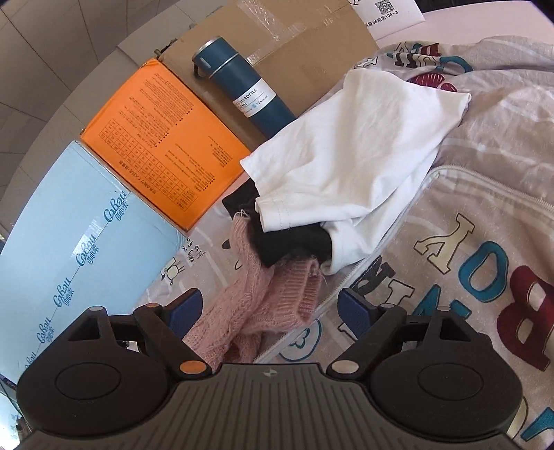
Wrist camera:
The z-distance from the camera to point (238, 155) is 474 millimeters.
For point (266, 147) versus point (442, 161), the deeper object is point (266, 147).
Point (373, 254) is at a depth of 171 millimeters.
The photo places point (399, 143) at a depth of 173 millimeters.
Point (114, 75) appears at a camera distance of 2894 millimeters.
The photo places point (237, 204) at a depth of 326 millimeters.
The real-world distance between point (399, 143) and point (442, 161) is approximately 38 millimeters.
